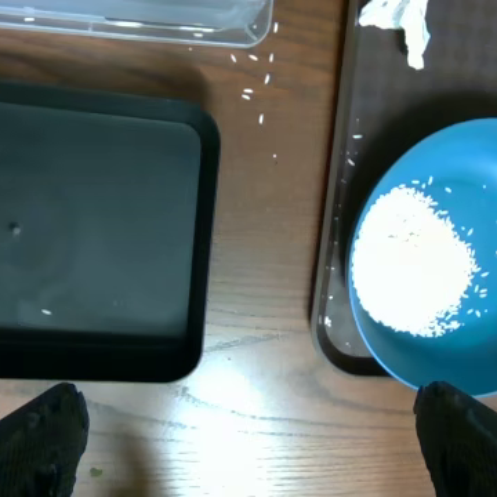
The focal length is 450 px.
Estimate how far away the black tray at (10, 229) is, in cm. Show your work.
Actual size ≈ 18.6 cm
Edges: (4, 376), (11, 85)
Apparent size = √((11 − 4)² + (376 − 85)²) = 291 px
Distance from the camera = focal length × actual size ÷ apparent size = 450 × 18.6 ÷ 291 = 28.8 cm
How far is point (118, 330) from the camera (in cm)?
32.7
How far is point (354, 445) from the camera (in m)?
0.380
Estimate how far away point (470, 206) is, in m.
0.351
